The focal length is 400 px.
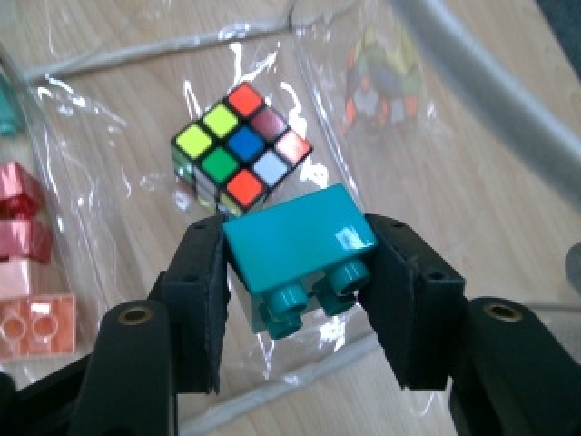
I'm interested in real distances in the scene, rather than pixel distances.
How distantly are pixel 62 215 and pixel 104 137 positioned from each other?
0.057m

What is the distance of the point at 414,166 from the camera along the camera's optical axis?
0.998 feet

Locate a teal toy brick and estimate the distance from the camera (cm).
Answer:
[296,247], 8.8 cm

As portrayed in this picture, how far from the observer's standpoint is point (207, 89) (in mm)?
276

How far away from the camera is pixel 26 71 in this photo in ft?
0.798

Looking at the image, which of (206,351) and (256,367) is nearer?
(206,351)

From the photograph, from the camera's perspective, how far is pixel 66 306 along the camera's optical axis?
0.665 ft

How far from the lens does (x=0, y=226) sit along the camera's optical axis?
19.5cm

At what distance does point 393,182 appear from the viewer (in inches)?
11.65

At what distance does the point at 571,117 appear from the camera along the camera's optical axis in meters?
0.356

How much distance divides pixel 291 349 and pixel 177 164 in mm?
134

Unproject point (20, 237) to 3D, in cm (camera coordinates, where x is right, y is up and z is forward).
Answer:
(-14.1, -1.0, 19.7)

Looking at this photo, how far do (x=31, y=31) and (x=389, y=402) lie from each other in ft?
1.124

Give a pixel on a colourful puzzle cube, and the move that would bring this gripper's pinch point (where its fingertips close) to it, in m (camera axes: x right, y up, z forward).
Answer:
[238, 149], offset (-0.029, 0.043, 0.097)

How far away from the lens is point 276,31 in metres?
0.299

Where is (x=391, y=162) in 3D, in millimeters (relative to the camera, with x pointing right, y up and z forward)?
(74, 41, 299)

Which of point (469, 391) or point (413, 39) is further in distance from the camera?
point (413, 39)

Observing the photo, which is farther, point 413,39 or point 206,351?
point 413,39

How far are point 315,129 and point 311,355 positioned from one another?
6.12 inches
